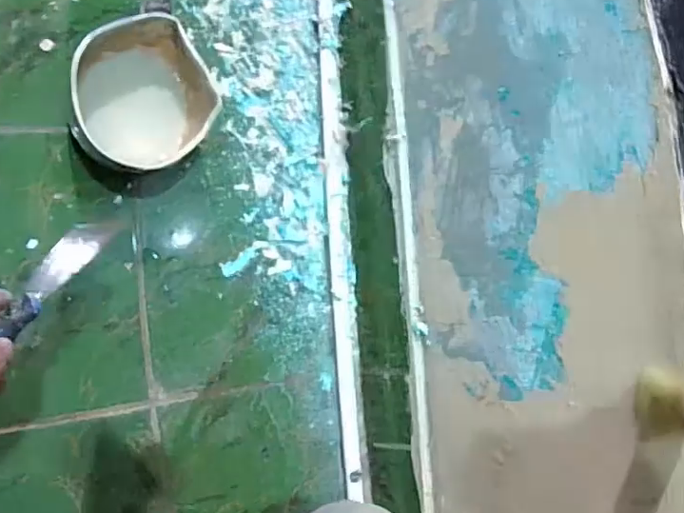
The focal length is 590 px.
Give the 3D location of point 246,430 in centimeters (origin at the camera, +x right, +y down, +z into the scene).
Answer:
(-11.9, 20.7, 68.7)

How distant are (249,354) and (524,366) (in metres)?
0.327

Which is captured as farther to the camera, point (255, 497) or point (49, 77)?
point (255, 497)

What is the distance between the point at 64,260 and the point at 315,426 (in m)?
0.384

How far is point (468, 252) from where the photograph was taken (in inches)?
26.09

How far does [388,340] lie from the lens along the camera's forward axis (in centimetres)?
77.1

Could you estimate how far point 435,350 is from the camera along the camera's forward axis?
27.74 inches

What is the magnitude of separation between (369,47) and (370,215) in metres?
0.245

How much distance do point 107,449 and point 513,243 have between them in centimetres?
49.3

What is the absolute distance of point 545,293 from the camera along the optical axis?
0.578m

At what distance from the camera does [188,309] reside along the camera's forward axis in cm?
66.4

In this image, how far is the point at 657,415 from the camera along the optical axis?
461 mm

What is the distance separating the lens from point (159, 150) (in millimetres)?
630

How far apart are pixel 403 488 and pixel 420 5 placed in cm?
64.9

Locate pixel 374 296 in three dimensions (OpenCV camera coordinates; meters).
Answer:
(0.043, 0.054, 0.788)

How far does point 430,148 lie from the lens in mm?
713

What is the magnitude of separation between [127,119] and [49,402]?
12.24 inches

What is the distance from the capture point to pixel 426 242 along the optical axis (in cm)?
71.6

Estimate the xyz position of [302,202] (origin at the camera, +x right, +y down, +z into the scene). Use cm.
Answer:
(-5.2, -7.2, 77.7)
